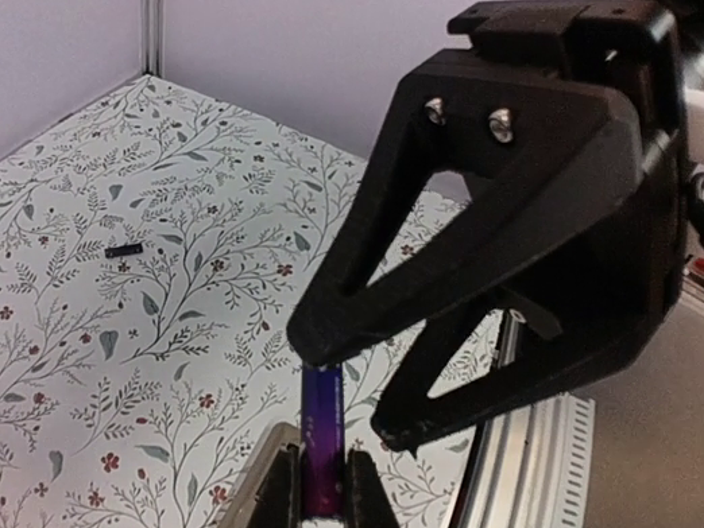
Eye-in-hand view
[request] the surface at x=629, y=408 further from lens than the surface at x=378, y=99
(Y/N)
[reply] N
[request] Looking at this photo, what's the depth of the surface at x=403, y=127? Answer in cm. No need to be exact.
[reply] 11
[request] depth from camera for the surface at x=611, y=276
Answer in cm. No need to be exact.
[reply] 11
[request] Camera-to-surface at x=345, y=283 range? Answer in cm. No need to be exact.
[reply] 10
